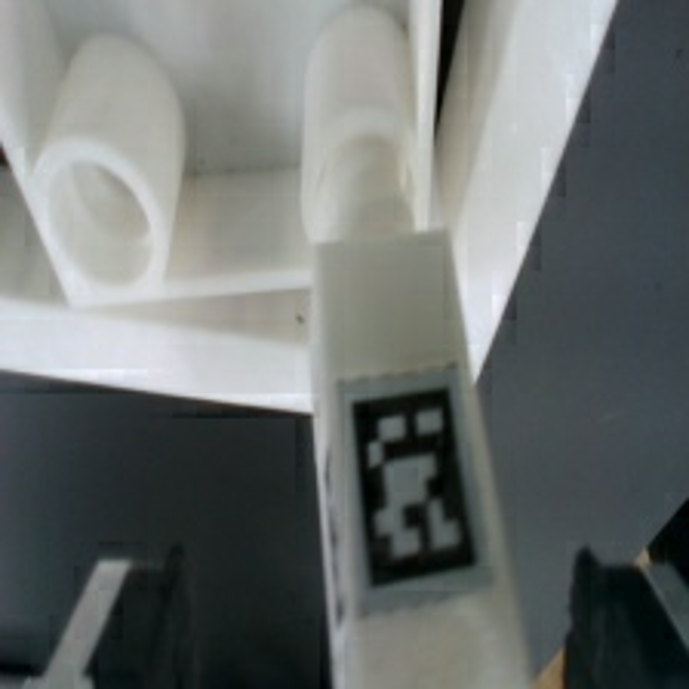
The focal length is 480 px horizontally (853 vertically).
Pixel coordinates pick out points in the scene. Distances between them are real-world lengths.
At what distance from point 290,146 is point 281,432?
0.318ft

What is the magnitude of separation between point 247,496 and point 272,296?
114 millimetres

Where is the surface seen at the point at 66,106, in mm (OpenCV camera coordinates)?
(-68, -31, 117)

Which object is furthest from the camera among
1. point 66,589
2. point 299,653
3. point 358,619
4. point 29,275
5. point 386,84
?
point 299,653

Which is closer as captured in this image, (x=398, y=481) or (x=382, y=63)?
(x=398, y=481)

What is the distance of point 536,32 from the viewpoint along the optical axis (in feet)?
0.344

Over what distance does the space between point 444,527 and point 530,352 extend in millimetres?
129

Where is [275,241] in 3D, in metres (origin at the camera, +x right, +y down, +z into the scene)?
(-0.021, -0.016, 0.137)

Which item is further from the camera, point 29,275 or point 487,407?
point 487,407

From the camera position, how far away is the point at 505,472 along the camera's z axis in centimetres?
24.1

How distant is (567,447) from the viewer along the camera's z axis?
0.761 ft

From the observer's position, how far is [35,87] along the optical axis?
0.385 feet

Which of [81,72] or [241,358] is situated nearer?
[81,72]

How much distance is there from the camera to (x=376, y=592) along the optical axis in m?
0.081

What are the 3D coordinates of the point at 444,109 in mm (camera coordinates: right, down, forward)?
(28, -38, 143)

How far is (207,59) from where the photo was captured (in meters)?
0.131

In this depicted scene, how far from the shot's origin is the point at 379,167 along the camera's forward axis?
0.111m

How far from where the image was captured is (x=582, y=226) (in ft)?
0.554

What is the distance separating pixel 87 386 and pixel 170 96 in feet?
0.346

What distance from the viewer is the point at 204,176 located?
0.486 ft

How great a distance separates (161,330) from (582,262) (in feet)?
0.474

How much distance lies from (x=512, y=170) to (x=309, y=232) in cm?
5.1

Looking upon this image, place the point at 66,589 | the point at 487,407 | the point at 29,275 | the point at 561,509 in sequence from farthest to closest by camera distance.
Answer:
the point at 66,589, the point at 561,509, the point at 487,407, the point at 29,275
